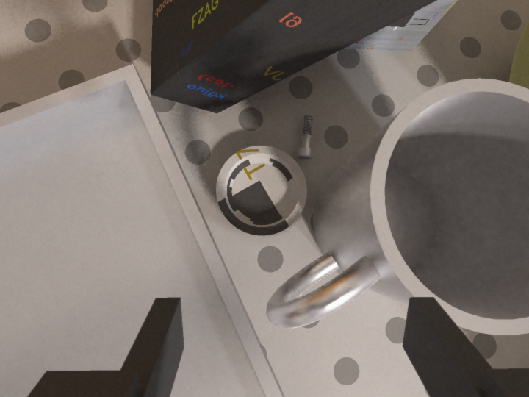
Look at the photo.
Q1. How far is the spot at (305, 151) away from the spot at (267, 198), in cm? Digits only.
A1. 3.5

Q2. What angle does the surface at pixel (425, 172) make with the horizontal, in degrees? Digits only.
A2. 87

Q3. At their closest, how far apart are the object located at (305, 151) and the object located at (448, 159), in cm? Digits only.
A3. 1.6

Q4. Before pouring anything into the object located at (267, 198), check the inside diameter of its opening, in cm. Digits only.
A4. 4.3

